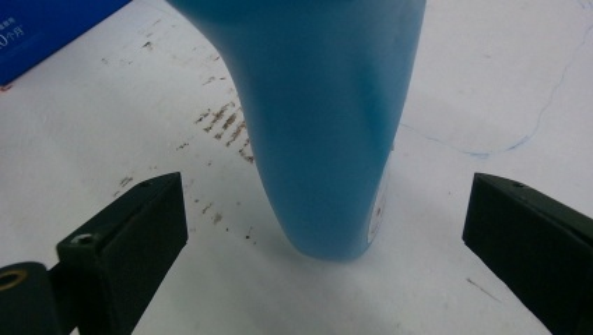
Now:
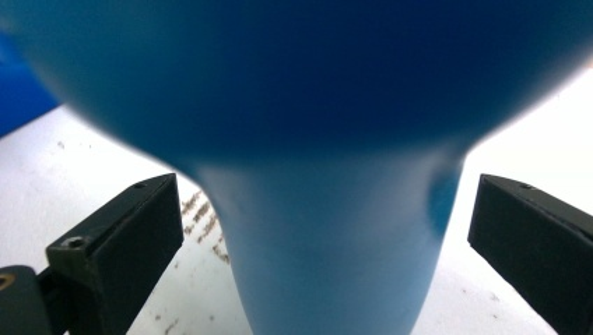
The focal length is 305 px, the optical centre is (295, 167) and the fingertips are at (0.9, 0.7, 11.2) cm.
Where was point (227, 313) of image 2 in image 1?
[250, 200]
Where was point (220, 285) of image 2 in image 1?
[245, 179]
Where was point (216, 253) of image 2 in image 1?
[241, 155]
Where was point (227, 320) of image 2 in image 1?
[250, 204]
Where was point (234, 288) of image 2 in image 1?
[258, 180]
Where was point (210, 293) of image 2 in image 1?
[237, 184]
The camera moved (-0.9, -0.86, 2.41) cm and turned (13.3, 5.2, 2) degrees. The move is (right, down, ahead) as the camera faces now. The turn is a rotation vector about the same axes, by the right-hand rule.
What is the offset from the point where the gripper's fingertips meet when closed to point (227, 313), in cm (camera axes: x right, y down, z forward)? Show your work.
In image 1: (250, 200)
Lens distortion: small
Without the rotation = (250, 200) rotated by (-13.3, -5.2, -2) degrees = (220, 278)
Shift in y = 278 − 313 = -35 px
Pixels from centre = 278 − 167 = 111 px
Depth = (focal length × move down − pixels from centre × move ahead) / shift = (305 × (-0.86) − 111 × 2.41) / (-35) = (-262.3 − 267.51) / (-35) = -529.81 / (-35) = 15.1 cm
Right of the camera = (x − centre x) × depth / focal length = (227 − 295) × 15.1 / 305 = -3.4 cm
Down from the camera = (y − centre y) × depth / focal length = (313 − 167) × 15.1 / 305 = 7.2 cm
Offset = (right, down, depth) − fingertips = (-3.4, 7.2, 15.1) − (0.9, 0.7, 11.2) = (-4.3, 6.5, 3.9) cm
Would the fingertips close on that exact spot? no
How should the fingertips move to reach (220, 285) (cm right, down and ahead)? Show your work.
In image 1: (245, 179)
Lens distortion: small
Without the rotation = (245, 179) rotated by (-13.3, -5.2, -2) degrees = (215, 255)
Shift in y = 255 − 285 = -30 px
Pixels from centre = 255 − 167 = 88 px
Depth = (focal length × move down − pixels from centre × move ahead) / shift = (305 × (-0.86) − 88 × 2.41) / (-30) = (-262.3 − 212.08) / (-30) = -474.38 / (-30) = 15.8 cm
Right of the camera = (x − centre x) × depth / focal length = (220 − 295) × 15.8 / 305 = -3.9 cm
Down from the camera = (y − centre y) × depth / focal length = (285 − 167) × 15.8 / 305 = 6.1 cm
Offset = (right, down, depth) − fingertips = (-3.9, 6.1, 15.8) − (0.9, 0.7, 11.2) = (-4.8, 5.4, 4.6) cm
Would the fingertips close on that exact spot? no
